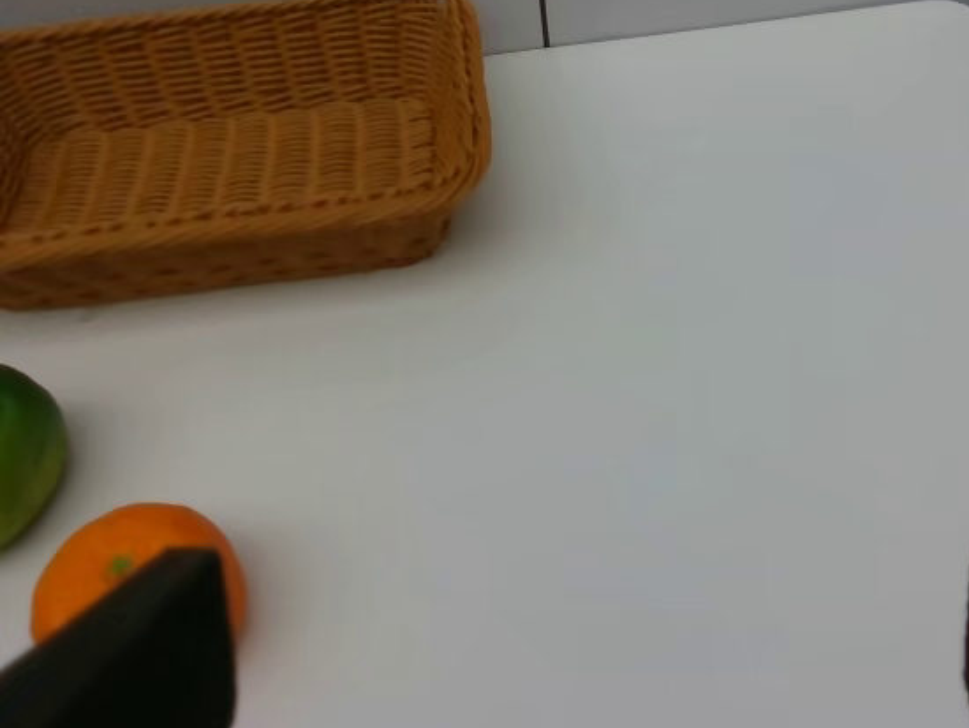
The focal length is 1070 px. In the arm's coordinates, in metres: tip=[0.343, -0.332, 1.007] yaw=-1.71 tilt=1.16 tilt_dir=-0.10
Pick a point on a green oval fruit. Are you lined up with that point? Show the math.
Green oval fruit: at (22, 452)
Spot straight below the gripper: below the image
Error right in the image ≈ -0.226 m
Error up in the image ≈ 0.198 m
Image right, in the arm's axes = (cos(yaw), sin(yaw)) = (cos(-1.71), sin(-1.71)) = (-0.139, -0.990)
Image up, in the arm's axes = (-sin(yaw), cos(yaw)) = (0.990, -0.139)
Move = error right * image right + error up * image up = -0.226 * (-0.139, -0.990) + 0.198 * (0.990, -0.139) = (0.227, 0.196) m
New position = tip + move = (0.343, -0.332) + (0.227, 0.196) = (0.570, -0.136) m
Distance to move = sqrt(0.227^2 + 0.196^2) = 0.300 m
Lined up (within 0.02 m)? 0.300 >= 0.02, so no
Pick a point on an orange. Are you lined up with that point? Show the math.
Orange: at (110, 549)
Spot straight below the gripper: below the image
Error right in the image ≈ -0.169 m
Error up in the image ≈ 0.141 m
Image right, in the arm's axes = (cos(yaw), sin(yaw)) = (cos(-1.71), sin(-1.71)) = (-0.139, -0.990)
Image up, in the arm's axes = (-sin(yaw), cos(yaw)) = (0.990, -0.139)
Move = error right * image right + error up * image up = -0.169 * (-0.139, -0.990) + 0.141 * (0.990, -0.139) = (0.163, 0.148) m
New position = tip + move = (0.343, -0.332) + (0.163, 0.148) = (0.506, -0.184) m
Distance to move = sqrt(0.163^2 + 0.148^2) = 0.220 m
Lined up (within 0.02 m)? 0.220 >= 0.02, so no
